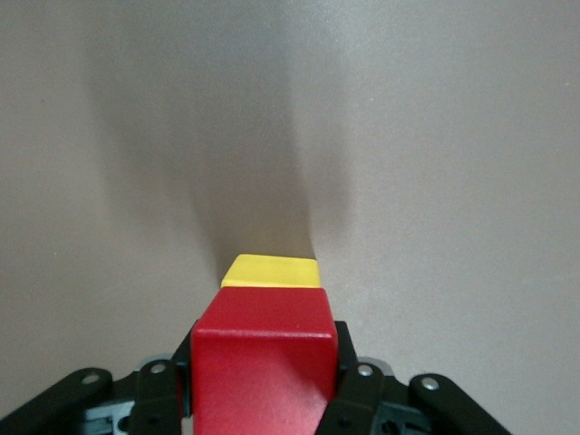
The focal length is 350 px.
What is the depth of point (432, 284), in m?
0.222
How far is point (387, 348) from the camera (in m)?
0.232
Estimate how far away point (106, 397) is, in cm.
10.7
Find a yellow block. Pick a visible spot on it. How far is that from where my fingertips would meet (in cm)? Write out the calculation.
Where the fingertips would meet: at (270, 354), depth ≈ 16.4 cm
Yellow block: at (272, 271), depth ≈ 19.6 cm
Forward = object depth − fingertip depth = 19.6 − 16.4 = 3.2 cm
Right of the fingertips ≈ -0.1 cm
Down from the fingertips ≈ -3.4 cm
Total distance = √(forward² + right² + down²) = √(3.2² + (-0.1)² + (-3.4)²) = 4.7 cm
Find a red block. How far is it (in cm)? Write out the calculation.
Position in the image: (263, 362)
Edge pixels: (192, 361), (336, 361)
Size in the image = 336 − 192 = 144 px
Actual size ≈ 4.8 cm
Depth = focal length × actual size / size in the image = 350 × 4.8 / 144 = 11.7 cm
